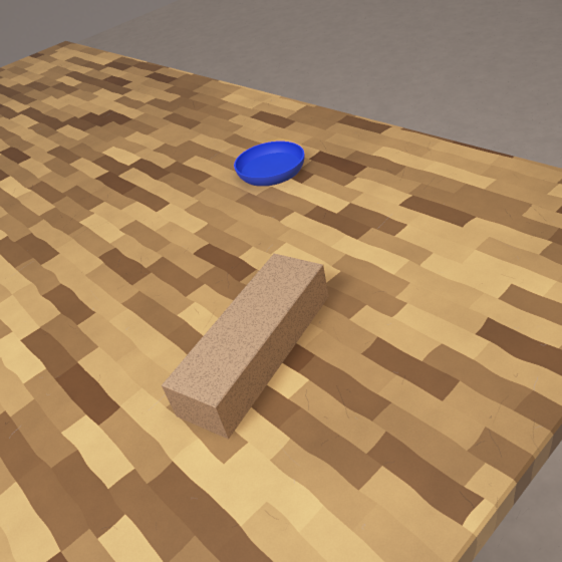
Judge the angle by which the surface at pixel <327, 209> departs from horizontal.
about 0°
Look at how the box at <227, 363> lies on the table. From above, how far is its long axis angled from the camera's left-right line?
about 59°
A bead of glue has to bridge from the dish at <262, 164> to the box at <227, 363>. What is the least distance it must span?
about 6.3 inches
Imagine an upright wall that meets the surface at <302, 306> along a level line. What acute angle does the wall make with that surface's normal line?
about 90°
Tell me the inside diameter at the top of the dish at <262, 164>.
about 3.0 inches
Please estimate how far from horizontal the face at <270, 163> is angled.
about 0°
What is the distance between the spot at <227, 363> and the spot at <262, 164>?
about 12.9 inches
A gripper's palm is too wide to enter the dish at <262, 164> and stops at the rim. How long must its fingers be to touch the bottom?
about 0.5 inches
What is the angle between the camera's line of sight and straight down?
about 50°
